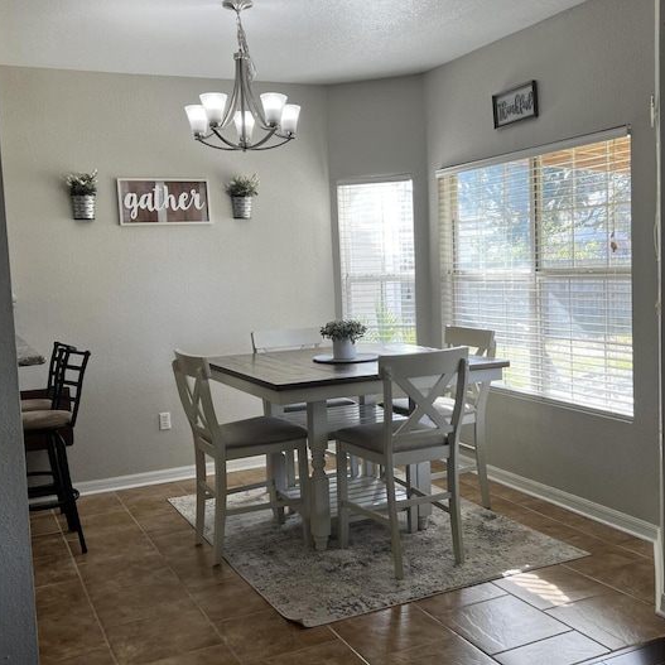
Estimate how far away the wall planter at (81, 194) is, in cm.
469.1
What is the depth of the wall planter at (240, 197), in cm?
515.2
